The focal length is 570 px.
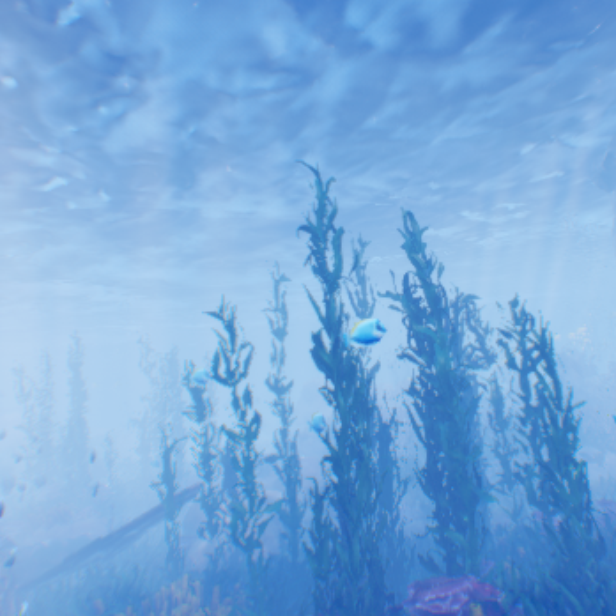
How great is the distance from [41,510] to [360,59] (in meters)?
20.4

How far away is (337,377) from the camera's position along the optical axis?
979cm

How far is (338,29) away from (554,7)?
16.4ft

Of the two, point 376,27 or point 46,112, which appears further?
point 46,112

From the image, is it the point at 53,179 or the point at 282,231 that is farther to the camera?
the point at 282,231

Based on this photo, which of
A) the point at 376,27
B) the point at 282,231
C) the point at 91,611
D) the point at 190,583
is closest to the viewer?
the point at 376,27

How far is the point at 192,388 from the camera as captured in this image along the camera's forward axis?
14683 millimetres

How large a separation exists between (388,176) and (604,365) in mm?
51258

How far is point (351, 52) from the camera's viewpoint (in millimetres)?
13252

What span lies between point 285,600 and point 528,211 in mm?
24408

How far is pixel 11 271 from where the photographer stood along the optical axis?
3287 centimetres

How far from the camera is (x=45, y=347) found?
7196 cm

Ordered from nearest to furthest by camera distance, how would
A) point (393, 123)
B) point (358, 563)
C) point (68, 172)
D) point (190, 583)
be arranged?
1. point (358, 563)
2. point (190, 583)
3. point (393, 123)
4. point (68, 172)

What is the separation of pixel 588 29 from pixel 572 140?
7883mm

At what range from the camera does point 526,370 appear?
35.8ft

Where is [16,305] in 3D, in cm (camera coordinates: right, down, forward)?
(-1948, -54, 4289)

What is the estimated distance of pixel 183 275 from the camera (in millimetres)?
38130

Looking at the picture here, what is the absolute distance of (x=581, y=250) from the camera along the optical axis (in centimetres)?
4379

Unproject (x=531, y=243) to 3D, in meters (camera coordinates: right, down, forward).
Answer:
(16.33, -4.76, 38.79)

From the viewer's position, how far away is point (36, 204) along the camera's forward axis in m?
22.6

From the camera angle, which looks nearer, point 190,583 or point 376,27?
point 376,27

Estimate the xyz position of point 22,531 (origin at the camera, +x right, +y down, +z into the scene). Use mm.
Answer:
(-10772, 8488, 25141)

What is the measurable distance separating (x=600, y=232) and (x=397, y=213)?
18.9 m
